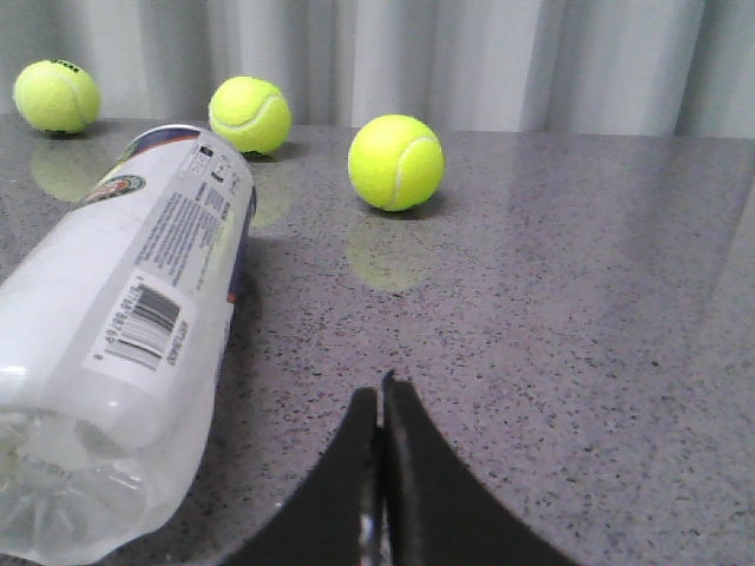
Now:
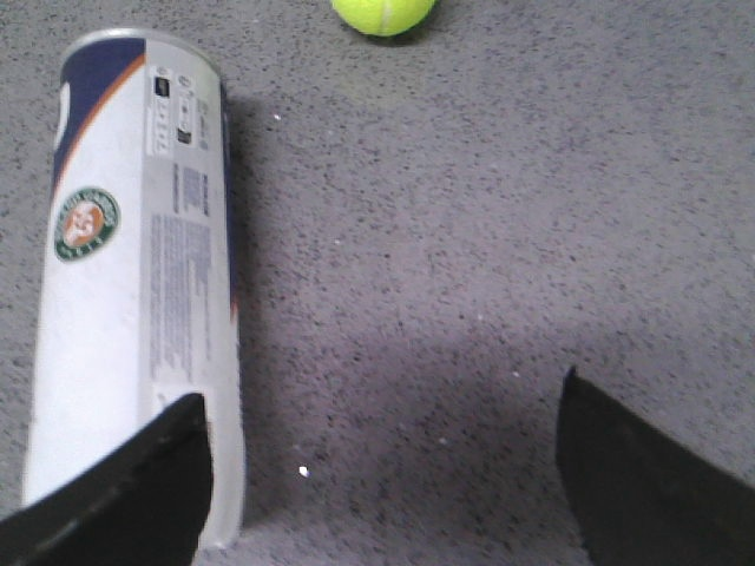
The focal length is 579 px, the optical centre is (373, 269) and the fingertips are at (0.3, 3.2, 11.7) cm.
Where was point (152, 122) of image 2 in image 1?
[192, 159]
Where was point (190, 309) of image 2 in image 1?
[191, 249]
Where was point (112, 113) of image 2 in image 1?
[161, 150]
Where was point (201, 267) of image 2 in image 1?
[208, 237]
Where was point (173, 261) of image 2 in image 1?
[185, 219]
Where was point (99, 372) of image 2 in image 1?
[82, 249]
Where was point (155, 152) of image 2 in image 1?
[189, 170]
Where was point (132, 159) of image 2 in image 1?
[168, 167]
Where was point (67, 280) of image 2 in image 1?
[76, 213]
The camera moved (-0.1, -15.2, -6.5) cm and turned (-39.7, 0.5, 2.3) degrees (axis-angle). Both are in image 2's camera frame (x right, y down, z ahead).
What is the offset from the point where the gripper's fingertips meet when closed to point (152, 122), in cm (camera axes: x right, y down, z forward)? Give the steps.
Same point in image 1: (192, 159)
Lens distortion: small
Without the rotation = (192, 159) rotated by (39.7, -0.5, -2.3) degrees = (70, -419)
Shift in y = -419 − 122 = -541 px
Pixels from centre = -419 − 269 = -688 px
Depth = (focal length × move down − pixels from centre × move ahead) ÷ shift = (579 × (-15.2) − (-688) × (-6.5)) ÷ (-541) = (-8800.8 − 4472) ÷ (-541) = -13272.8 ÷ (-541) = 24.5 cm
Right of the camera = (x − centre x) × depth ÷ focal length = (152 − 373) × 24.5 ÷ 579 = -9.4 cm
Down from the camera = (y − centre y) × depth ÷ focal length = (122 − 269) × 24.5 ÷ 579 = -6.2 cm
From the fingertips = (right, down, depth) − fingertips = (-9.4, -6.2, 24.5) − (0.3, 3.2, 11.7) = (-9.7, -9.4, 12.8) cm
If I closed now, would that point be between the fingertips? no
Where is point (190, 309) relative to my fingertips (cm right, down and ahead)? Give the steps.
Same point in image 1: (191, 249)
Lens distortion: small
Without the rotation = (191, 249) rotated by (39.7, -0.5, -2.3) degrees = (113, -235)
Shift in y = -235 − 309 = -544 px
Pixels from centre = -235 − 269 = -504 px
Depth = (focal length × move down − pixels from centre × move ahead) ÷ shift = (579 × (-15.2) − (-504) × (-6.5)) ÷ (-544) = (-8800.8 − 3276) ÷ (-544) = -12076.8 ÷ (-544) = 22.2 cm
Right of the camera = (x − centre x) × depth ÷ focal length = (190 − 373) × 22.2 ÷ 579 = -7.0 cm
Down from the camera = (y − centre y) × depth ÷ focal length = (309 − 269) × 22.2 ÷ 579 = 1.5 cm
From the fingertips = (right, down, depth) − fingertips = (-7.0, 1.5, 22.2) − (0.3, 3.2, 11.7) = (-7.3, -1.7, 10.5) cm
If I closed now, would that point be between the fingertips? no
